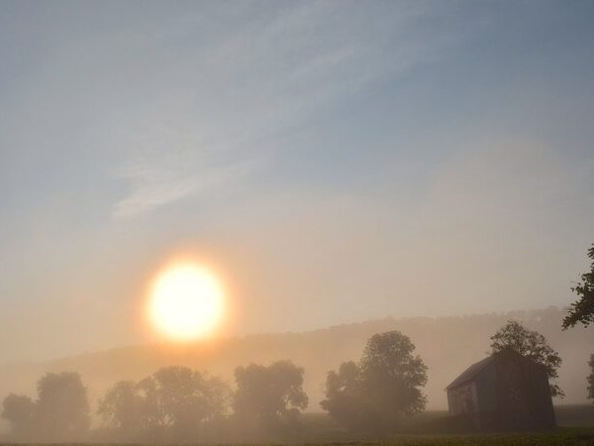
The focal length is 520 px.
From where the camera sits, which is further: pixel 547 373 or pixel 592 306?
pixel 547 373

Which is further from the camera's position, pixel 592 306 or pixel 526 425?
pixel 526 425

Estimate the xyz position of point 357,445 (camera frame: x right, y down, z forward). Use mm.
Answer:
(5172, 18967, 44329)

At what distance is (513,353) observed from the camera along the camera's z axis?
75.6m

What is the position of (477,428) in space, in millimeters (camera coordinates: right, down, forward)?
(26931, 30669, 78074)

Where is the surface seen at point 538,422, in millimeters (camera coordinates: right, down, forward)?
(34521, 28601, 75232)

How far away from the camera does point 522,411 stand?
7592cm

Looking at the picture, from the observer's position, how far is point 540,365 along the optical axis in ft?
251

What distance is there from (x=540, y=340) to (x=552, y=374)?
202 inches

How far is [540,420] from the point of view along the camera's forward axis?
248 feet

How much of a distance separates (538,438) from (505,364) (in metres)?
44.4

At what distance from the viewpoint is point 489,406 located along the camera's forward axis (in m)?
78.3

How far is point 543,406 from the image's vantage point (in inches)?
3000

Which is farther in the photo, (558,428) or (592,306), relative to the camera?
(558,428)

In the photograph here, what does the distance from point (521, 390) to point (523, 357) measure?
5.58m

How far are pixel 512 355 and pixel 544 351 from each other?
14.6 ft

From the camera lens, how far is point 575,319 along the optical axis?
40.1 m

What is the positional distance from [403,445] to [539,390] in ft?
162

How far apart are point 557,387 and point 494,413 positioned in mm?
9905

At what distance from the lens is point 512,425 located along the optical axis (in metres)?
75.6

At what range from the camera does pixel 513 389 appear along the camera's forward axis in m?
77.6
